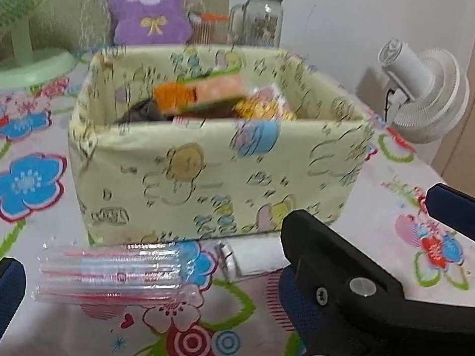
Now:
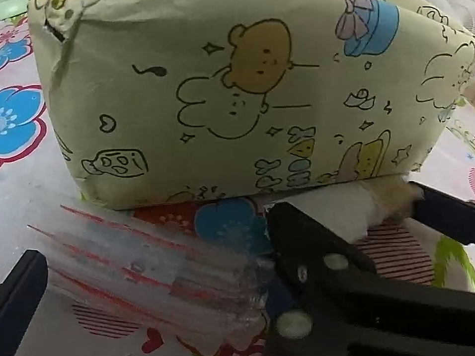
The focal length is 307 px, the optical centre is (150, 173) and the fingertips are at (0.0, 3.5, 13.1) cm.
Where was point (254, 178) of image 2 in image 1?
[195, 228]
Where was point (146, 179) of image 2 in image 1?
[128, 226]
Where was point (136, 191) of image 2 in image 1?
[123, 233]
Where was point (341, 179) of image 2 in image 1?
[261, 229]
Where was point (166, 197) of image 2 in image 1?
[141, 237]
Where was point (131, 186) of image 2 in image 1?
[119, 230]
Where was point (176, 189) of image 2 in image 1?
[146, 232]
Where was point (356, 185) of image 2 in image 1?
[273, 235]
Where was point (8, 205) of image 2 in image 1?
[39, 240]
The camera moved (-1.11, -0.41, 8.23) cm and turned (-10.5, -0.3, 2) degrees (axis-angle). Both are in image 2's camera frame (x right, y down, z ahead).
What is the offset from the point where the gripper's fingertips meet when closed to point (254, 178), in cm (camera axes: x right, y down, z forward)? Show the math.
In image 1: (195, 228)
Lens distortion: small
Without the rotation = (195, 228) rotated by (10.5, 0.3, -2) degrees = (197, 170)
Disparity in x = 197 - 254 = -57 px
Pixels from centre = 197 - 150 = 47 px
Depth = (focal length × move right - pixels from centre × move ahead) / disparity = (307 × (-1.11) - 47 × 8.23) / (-57) = (-340.77 - 386.81) / (-57) = -727.58 / (-57) = 12.8 cm
Right of the camera ≈ 4.5 cm
Down from the camera ≈ 0.2 cm
From the fingertips = (right, down, depth) - fingertips = (4.5, 0.2, 12.8) - (0.0, 3.5, 13.1) = (4.5, -3.3, -0.3) cm
Would closing now pinch that exact spot? no
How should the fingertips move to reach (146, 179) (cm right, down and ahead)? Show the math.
In image 1: (128, 226)
Lens distortion: too large to triangulate
Depth ≈ 11.3 cm
Right of the camera = (x - centre x) × depth / focal length = (146 - 150) × 11.3 / 307 = -0.1 cm
Down from the camera = (y - centre y) × depth / focal length = (179 - 173) × 11.3 / 307 = 0.2 cm
From the fingertips = (right, down, depth) - fingertips = (-0.1, 0.2, 11.3) - (0.0, 3.5, 13.1) = (-0.1, -3.3, -1.8) cm
Would closing now pinch that exact spot? no
